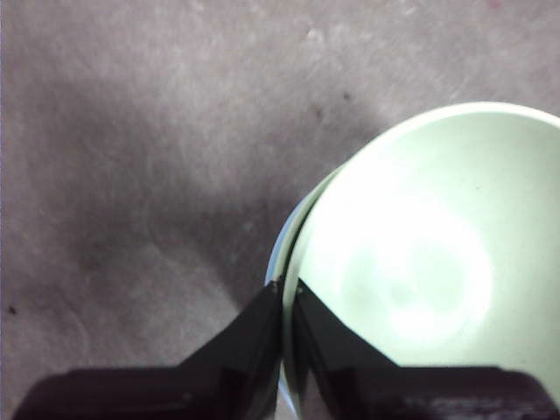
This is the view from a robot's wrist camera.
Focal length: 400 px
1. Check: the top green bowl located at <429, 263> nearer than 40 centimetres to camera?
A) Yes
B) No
A
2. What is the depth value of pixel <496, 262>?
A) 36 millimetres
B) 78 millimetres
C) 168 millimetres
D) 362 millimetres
C
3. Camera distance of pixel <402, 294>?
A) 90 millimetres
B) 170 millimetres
B
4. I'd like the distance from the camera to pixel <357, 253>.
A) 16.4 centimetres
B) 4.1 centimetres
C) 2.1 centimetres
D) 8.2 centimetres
A
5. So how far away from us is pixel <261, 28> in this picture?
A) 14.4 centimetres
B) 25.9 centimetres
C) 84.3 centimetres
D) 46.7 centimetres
B
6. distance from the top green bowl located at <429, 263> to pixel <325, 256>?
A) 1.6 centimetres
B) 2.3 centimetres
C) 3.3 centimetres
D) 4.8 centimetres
D
